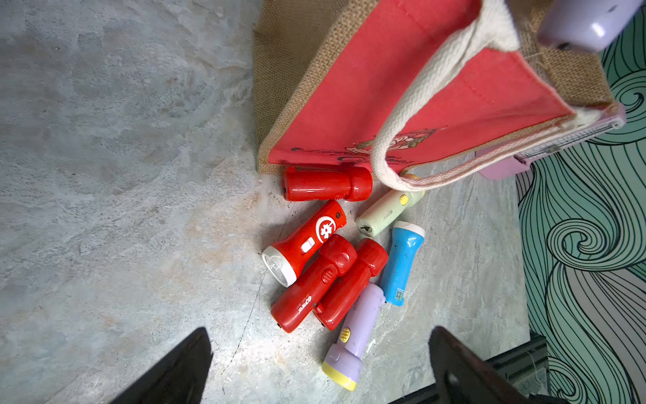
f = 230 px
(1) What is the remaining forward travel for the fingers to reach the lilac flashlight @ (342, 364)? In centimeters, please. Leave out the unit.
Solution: 9.9
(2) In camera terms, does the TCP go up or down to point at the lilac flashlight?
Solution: down
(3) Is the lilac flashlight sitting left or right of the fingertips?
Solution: right
